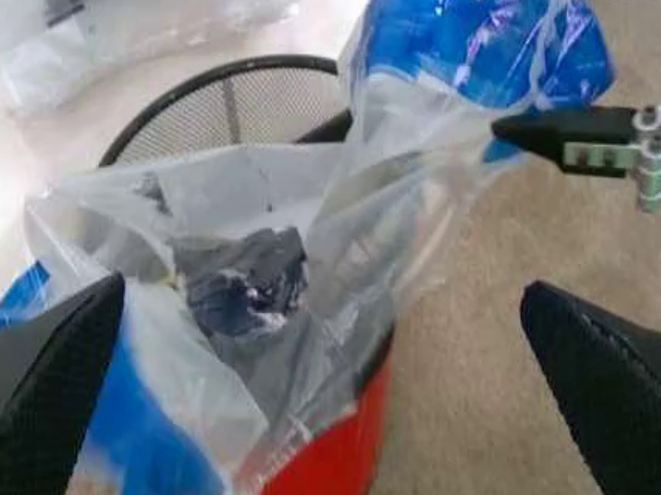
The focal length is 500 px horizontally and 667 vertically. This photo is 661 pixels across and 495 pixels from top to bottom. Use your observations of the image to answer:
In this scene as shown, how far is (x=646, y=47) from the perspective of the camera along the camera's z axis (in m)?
0.912

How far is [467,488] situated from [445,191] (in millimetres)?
303

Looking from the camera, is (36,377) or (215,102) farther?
(215,102)

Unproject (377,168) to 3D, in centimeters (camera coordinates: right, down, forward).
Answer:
(2.3, -2.9, 25.4)

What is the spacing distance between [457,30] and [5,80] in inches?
16.21

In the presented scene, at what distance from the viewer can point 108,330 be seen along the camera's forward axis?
11.1 centimetres

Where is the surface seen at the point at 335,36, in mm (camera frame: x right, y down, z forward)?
(5, -213, 695)

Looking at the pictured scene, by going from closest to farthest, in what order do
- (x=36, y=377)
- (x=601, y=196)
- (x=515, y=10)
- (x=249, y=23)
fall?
(x=36, y=377) → (x=515, y=10) → (x=249, y=23) → (x=601, y=196)

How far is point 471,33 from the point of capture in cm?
25.8

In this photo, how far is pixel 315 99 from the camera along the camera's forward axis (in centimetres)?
44.0

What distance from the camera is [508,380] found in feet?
1.817

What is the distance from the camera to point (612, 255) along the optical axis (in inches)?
25.40

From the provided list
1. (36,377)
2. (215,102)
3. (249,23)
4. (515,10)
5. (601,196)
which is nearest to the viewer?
(36,377)

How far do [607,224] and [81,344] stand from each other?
27.75 inches

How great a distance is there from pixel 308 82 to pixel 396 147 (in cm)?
19.1

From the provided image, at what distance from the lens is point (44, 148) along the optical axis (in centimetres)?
50.8

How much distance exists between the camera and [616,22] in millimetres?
969

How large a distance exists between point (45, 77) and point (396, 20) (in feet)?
1.228

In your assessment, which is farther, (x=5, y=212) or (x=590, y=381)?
(x=5, y=212)

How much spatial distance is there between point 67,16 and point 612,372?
508 mm

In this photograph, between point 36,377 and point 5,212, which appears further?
point 5,212

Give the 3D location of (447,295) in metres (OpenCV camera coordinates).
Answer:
(0.140, 0.045, 0.626)

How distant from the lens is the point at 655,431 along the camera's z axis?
8.6cm
